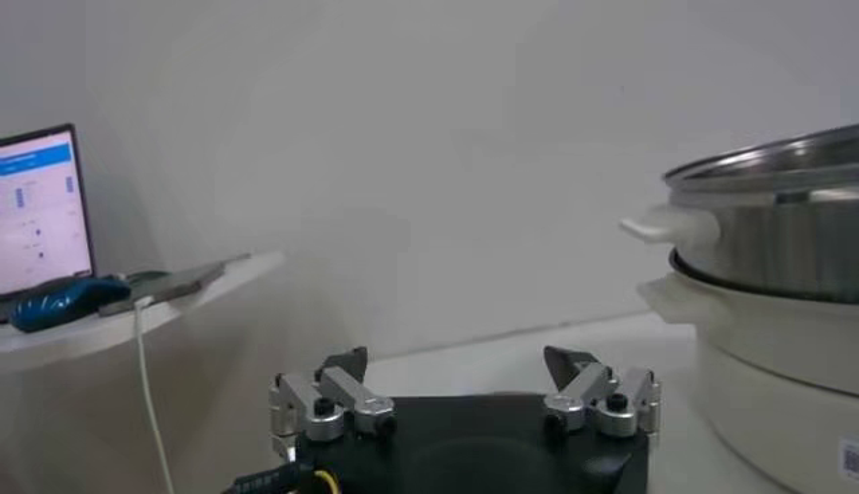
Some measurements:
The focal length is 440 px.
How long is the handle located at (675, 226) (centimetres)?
7.0
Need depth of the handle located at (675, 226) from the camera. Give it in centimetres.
30.3
